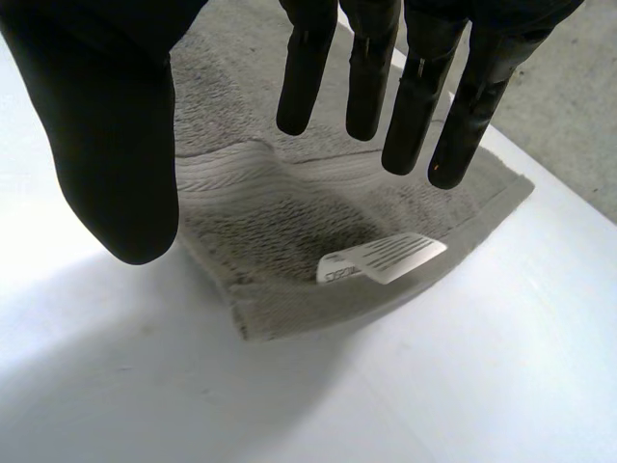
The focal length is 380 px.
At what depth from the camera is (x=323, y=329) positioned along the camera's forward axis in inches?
6.08

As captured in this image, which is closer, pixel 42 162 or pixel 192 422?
pixel 192 422

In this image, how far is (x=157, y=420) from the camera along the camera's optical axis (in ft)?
0.358

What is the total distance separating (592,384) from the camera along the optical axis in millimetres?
217

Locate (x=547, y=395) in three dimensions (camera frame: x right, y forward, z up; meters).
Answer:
(0.124, 0.192, -0.086)

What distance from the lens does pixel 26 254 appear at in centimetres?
12.1

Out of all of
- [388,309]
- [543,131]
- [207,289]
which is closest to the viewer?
[207,289]

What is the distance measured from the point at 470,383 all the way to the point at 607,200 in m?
0.504

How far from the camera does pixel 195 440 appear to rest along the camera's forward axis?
0.362 ft

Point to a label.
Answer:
[381, 258]

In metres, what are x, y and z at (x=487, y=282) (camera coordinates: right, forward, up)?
(0.115, 0.238, -0.034)

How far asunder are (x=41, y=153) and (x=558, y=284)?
0.335 metres

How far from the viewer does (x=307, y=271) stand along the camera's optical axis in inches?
6.96

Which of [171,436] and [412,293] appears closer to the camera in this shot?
[171,436]

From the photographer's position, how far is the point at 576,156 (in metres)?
0.530

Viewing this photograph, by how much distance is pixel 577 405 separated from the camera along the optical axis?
0.652 ft

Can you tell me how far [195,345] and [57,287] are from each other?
4.7cm

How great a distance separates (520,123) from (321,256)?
1.694ft
